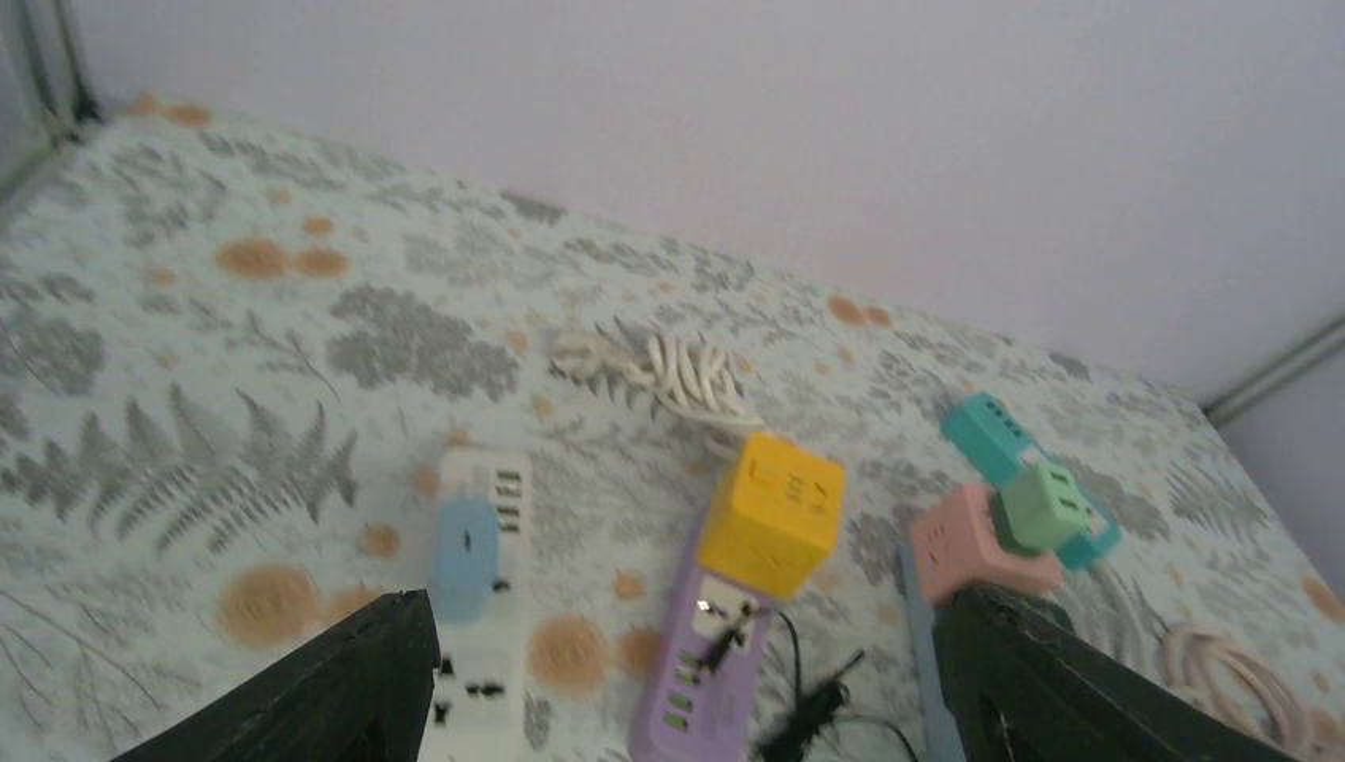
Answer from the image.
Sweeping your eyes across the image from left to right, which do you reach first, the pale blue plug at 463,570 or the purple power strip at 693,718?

the pale blue plug

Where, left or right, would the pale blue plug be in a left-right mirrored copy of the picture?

right

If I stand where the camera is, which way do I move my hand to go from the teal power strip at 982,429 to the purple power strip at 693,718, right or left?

left

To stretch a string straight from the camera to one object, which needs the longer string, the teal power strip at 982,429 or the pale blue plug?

the teal power strip

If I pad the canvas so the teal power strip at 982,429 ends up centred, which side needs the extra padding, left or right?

right

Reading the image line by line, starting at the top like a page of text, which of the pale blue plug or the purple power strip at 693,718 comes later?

the purple power strip

